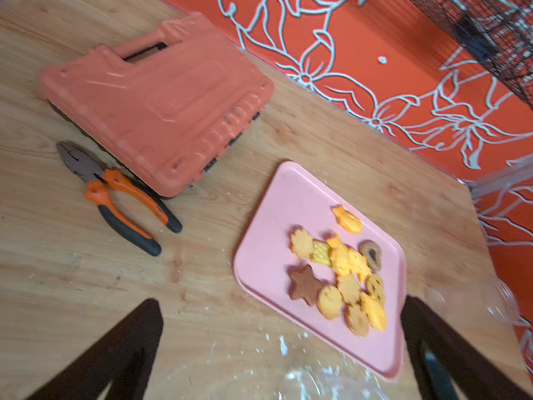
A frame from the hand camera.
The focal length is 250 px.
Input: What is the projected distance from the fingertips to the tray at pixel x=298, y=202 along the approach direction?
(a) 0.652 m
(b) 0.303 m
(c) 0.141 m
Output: (b) 0.303 m
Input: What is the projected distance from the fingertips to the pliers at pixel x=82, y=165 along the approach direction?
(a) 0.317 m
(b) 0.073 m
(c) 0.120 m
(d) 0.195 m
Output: (d) 0.195 m
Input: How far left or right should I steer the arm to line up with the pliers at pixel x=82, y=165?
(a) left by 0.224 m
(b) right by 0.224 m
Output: (a) left by 0.224 m
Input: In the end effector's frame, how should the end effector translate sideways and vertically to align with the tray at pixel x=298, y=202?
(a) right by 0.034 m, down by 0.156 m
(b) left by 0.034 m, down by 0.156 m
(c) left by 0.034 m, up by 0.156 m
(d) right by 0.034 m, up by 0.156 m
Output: (a) right by 0.034 m, down by 0.156 m
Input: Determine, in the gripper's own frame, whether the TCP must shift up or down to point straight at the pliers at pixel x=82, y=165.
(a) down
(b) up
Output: (a) down
